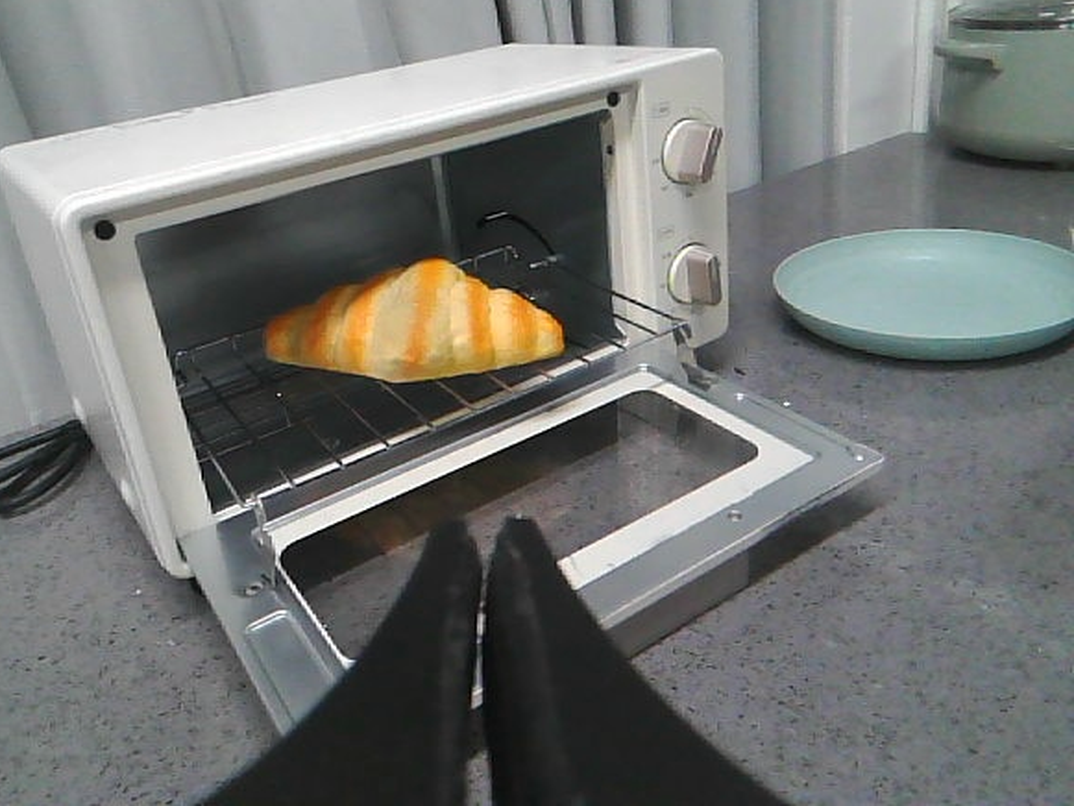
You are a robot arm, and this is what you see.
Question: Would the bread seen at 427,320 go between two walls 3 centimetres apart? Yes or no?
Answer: no

